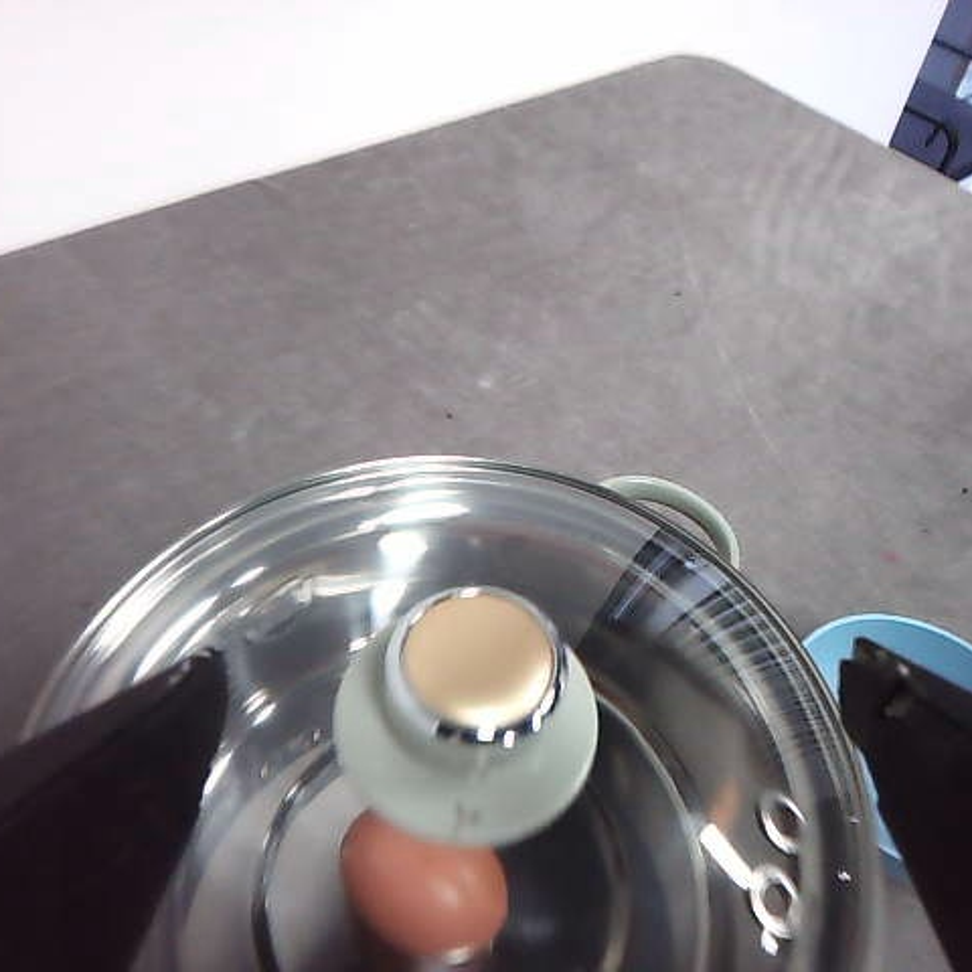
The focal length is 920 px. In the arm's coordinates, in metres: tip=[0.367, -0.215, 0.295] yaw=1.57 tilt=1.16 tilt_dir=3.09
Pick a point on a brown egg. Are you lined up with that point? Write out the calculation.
Brown egg: at (434, 900)
Spot straight below the gripper: below the image
Gap right in the image ≈ -0.012 m
Gap up in the image ≈ 0.044 m
Image right, in the arm's axes = (cos(yaw), sin(yaw)) = (cos(1.57), sin(1.57)) = (0.001, 1.000)
Image up, in the arm's axes = (-sin(yaw), cos(yaw)) = (-1.000, 0.001)
Move = gap right * image right + gap up * image up = -0.012 * (0.001, 1.000) + 0.044 * (-1.000, 0.001) = (-0.044, -0.012) m
Goal = tip + move = (0.367, -0.215) + (-0.044, -0.012) = (0.323, -0.227) m
Length of the move = sqrt((-0.044)^2 + (-0.012)^2) = 0.046 m
Lined up (within 0.02 m)? 0.046 >= 0.02, so no
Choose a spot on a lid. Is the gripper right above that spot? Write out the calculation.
Lid: at (713, 839)
Spot straight below the gripper: below the image
Gap right in the image ≈ 0.083 m
Gap up in the image ≈ 0.068 m
Image right, in the arm's axes = (cos(yaw), sin(yaw)) = (cos(1.57), sin(1.57)) = (0.001, 1.000)
Image up, in the arm's axes = (-sin(yaw), cos(yaw)) = (-1.000, 0.001)
Move = gap right * image right + gap up * image up = 0.083 * (0.001, 1.000) + 0.068 * (-1.000, 0.001) = (-0.068, 0.083) m
Goal = tip + move = (0.367, -0.215) + (-0.068, 0.083) = (0.299, -0.132) m
Length of the move = sqrt((-0.068)^2 + 0.083^2) = 0.107 m
Lined up (within 0.02 m)? 0.107 >= 0.02, so no
